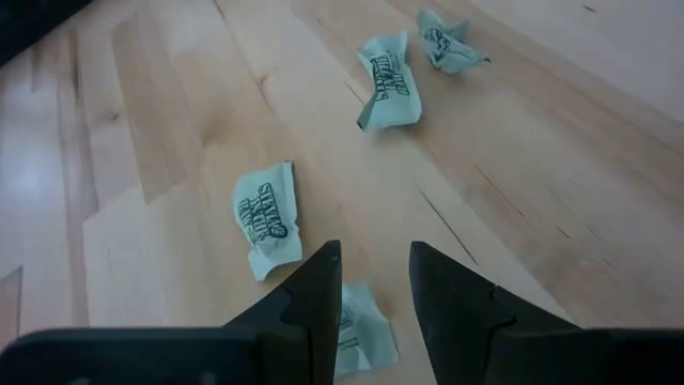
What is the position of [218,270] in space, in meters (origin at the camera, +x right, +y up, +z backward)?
(-0.057, -0.034, -0.156)

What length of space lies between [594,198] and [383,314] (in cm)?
8.3

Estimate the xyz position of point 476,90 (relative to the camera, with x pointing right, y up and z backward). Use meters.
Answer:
(0.058, 0.047, -0.152)

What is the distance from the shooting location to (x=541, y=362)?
0.046 metres

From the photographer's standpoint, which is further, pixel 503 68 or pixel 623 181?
pixel 503 68

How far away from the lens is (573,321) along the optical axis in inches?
4.10

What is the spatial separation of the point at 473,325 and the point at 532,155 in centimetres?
9.1

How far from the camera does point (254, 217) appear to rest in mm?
152

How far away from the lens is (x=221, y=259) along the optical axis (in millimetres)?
158

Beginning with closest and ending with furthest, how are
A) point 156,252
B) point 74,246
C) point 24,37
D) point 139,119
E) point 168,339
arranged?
point 168,339 → point 156,252 → point 74,246 → point 139,119 → point 24,37

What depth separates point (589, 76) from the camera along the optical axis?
0.451 ft

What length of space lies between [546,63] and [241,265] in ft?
0.520

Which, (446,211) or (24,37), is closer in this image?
(446,211)

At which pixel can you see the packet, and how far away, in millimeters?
(361, 334), 120 millimeters

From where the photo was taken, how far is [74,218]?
0.207 meters

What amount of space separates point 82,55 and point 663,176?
403 mm

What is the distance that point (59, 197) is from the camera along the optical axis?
0.221 m

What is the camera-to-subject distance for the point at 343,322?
4.76 inches
